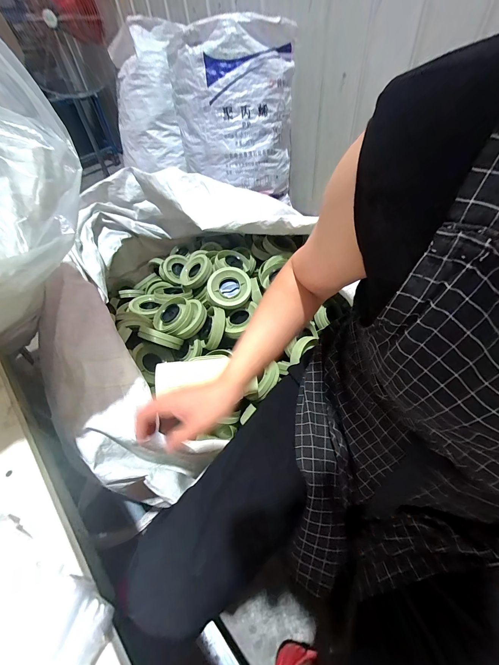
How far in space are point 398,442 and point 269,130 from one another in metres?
1.678

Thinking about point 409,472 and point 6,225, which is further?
point 6,225

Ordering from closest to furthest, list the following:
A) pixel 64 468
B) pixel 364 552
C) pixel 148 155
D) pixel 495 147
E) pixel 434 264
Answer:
1. pixel 495 147
2. pixel 434 264
3. pixel 364 552
4. pixel 64 468
5. pixel 148 155

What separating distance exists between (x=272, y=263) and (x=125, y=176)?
862 millimetres

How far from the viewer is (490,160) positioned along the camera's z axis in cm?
14.6

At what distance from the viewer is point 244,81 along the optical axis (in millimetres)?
1308

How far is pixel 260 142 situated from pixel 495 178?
1.659 m

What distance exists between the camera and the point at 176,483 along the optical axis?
574mm

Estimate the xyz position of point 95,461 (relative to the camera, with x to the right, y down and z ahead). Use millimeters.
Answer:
(-300, 253, 535)

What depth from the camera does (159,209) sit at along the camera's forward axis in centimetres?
129.1

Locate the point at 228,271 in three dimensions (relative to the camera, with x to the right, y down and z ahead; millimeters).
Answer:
(-66, -192, 865)

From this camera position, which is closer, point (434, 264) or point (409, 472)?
point (434, 264)

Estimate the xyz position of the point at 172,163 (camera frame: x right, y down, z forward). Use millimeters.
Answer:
(-570, -1251, 2027)

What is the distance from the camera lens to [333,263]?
12.56 inches

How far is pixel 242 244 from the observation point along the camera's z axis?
145.7cm

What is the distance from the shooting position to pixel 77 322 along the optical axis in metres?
0.691

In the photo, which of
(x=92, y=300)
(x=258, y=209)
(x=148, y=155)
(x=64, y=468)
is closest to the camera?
(x=64, y=468)

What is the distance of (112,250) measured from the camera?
4.027 ft

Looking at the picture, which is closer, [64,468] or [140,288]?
[64,468]

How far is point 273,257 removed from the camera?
1036 mm

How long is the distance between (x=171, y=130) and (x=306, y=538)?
2.384m

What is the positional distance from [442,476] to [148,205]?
1.427 metres

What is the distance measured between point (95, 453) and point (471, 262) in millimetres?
634
